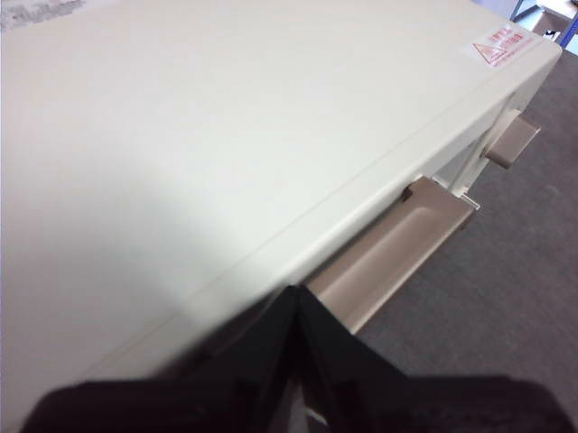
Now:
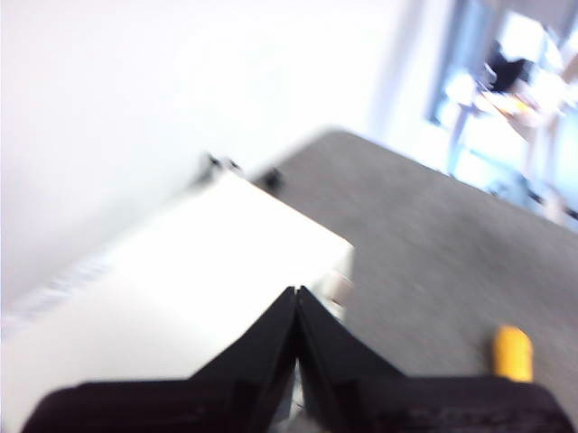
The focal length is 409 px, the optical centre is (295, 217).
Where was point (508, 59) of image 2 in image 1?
out of view
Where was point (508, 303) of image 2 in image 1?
out of view
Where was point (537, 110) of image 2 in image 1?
out of view
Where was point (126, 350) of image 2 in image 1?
[104, 165]
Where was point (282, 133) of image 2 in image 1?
out of view
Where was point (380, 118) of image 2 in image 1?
out of view
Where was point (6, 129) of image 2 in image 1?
out of view
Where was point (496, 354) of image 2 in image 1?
out of view
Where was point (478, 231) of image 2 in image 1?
out of view
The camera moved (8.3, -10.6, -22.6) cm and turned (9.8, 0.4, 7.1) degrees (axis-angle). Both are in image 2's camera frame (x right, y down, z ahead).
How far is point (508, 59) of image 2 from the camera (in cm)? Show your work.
Match in image 1: out of view, so can't triangulate
Depth by eye ≈ 178.6 cm
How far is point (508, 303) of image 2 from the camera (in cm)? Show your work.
Match in image 1: out of view, so can't triangulate
Depth by eye ≈ 67.7 cm
